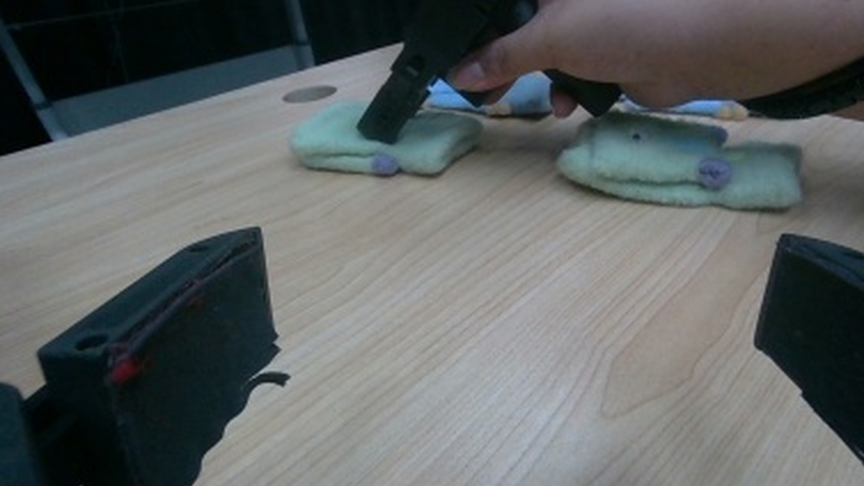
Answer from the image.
Distance (the green cloth @ x=331, y=145, the fuzzy pale green glove @ x=652, y=159): 18.5 centimeters.
est. length of the fuzzy pale green glove @ x=652, y=159: 11.0 centimeters.
closer to viewer the green cloth @ x=331, y=145 vs the fuzzy pale green glove @ x=652, y=159: The fuzzy pale green glove.
